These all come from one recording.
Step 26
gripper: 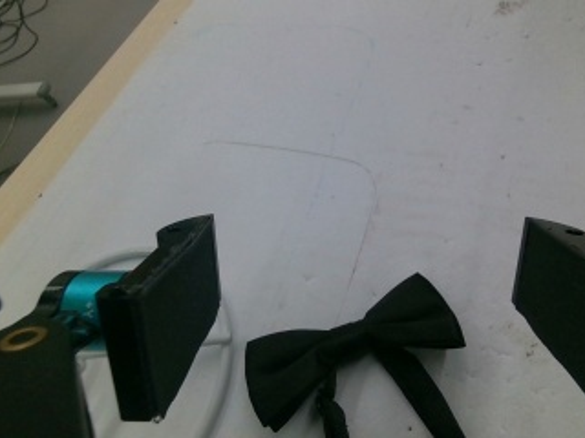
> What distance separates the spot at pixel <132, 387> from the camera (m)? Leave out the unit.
0.06
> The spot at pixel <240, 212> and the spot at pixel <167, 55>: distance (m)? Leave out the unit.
0.19
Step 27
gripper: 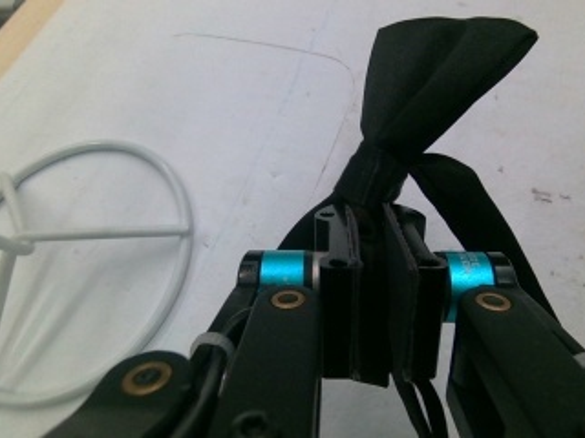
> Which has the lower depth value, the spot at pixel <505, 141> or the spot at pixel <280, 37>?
spot at pixel <505, 141>
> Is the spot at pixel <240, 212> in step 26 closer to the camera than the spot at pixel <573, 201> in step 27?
no
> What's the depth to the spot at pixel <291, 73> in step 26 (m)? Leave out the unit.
0.31
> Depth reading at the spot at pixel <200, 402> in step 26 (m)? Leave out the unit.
0.20
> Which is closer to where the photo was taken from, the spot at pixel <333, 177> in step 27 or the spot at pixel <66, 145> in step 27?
spot at pixel <333, 177> in step 27
